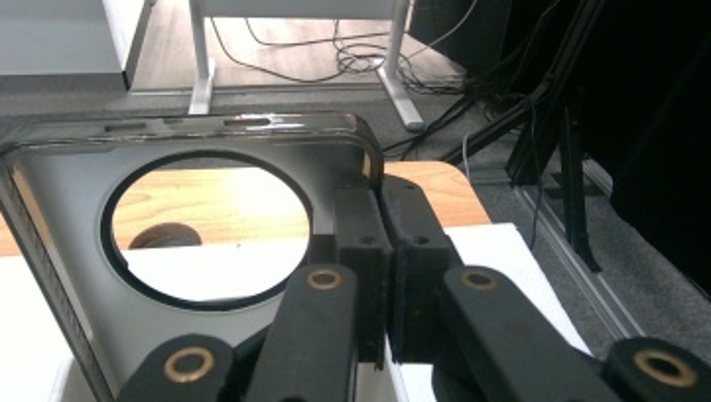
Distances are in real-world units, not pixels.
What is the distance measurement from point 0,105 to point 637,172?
6.616ft

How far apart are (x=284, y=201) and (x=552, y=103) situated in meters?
1.105

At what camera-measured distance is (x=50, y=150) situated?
92 millimetres

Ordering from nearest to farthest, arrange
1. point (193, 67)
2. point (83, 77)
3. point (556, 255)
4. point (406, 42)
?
1. point (556, 255)
2. point (83, 77)
3. point (193, 67)
4. point (406, 42)

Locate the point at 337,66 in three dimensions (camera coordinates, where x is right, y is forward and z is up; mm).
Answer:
(-82, 1916, 610)

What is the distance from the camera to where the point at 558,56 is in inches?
46.13

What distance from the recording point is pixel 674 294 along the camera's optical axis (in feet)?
3.940

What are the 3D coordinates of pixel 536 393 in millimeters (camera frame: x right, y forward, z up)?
(21, 51, -22)

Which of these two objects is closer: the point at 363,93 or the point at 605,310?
the point at 605,310

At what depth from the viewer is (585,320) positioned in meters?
1.092

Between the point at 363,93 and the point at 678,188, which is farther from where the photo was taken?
the point at 363,93

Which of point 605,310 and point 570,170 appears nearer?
point 605,310

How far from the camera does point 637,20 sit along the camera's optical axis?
1.094 m

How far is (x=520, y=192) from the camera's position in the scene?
55.84 inches

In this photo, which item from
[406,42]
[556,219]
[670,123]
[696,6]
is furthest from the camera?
[406,42]

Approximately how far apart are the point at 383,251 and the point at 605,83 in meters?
1.379

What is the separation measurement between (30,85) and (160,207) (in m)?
1.601

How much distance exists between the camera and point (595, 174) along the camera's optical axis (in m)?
1.500

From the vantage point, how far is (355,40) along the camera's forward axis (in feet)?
6.953

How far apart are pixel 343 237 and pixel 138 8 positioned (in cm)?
228.1

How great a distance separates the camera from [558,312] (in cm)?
27.5

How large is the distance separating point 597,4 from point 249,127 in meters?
1.203

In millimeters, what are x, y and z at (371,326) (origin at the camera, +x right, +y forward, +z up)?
(3, 80, -23)
